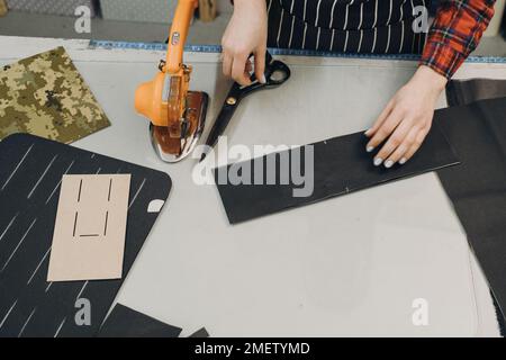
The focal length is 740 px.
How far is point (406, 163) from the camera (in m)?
1.256
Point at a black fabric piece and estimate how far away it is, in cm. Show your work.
Location: (327, 176)
Edge pixels: (222, 198), (449, 146)
Span in pixels = √((449 − 222)² + (198 − 146)²) = 233 px
Real span ≈ 38.8 cm
Distance from the camera = focal length × real span / span in pixels = 740 × 38.8 / 233 = 123.2 cm
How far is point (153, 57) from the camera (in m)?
1.387
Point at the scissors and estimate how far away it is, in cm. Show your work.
Location: (241, 92)
Edge pixels: (200, 160), (280, 61)
Span in pixels = √((280 − 200)² + (160 − 61)²) = 127 px
Real span ≈ 22.6 cm
Distance from the camera = focal length × real span / span in pixels = 740 × 22.6 / 127 = 131.7 cm
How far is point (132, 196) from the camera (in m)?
1.212
